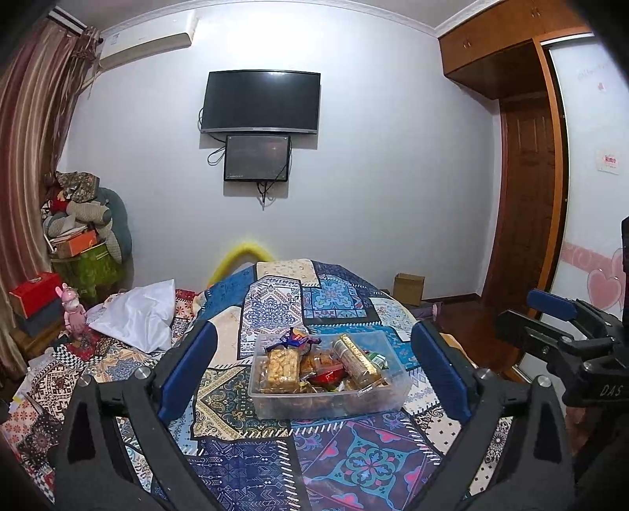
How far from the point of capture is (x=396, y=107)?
142.3 cm

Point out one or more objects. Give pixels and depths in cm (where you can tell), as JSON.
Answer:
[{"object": "pink toy", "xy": [72, 311]}, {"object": "patchwork tablecloth", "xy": [354, 464]}, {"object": "cardboard box", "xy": [409, 289], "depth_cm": 148.5}, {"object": "white pillow", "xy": [137, 315], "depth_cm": 74.7}, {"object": "gold-wrapped roll", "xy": [355, 360], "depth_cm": 34.3}, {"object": "purple packet", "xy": [296, 338], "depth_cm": 39.1}]

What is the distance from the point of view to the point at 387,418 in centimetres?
32.2

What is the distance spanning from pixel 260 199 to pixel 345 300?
0.978 metres

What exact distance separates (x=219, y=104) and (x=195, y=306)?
1165mm

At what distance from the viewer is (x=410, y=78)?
4.478 feet

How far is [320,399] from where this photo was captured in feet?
1.016

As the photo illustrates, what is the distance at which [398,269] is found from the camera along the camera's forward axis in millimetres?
1777

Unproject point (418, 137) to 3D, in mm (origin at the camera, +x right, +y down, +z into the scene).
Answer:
(754, -850, 1510)

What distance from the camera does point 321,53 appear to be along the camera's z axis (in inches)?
48.49

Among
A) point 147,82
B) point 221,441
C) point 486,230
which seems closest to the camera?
point 221,441

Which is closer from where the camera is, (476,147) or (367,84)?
(367,84)

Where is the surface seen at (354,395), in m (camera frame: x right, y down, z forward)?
(0.058, 0.213, 0.315)

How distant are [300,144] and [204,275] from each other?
1078mm

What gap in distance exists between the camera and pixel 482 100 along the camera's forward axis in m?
1.497

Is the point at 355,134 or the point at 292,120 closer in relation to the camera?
the point at 292,120

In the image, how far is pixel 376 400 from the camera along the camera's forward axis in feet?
1.072

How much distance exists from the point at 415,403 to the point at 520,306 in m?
1.883
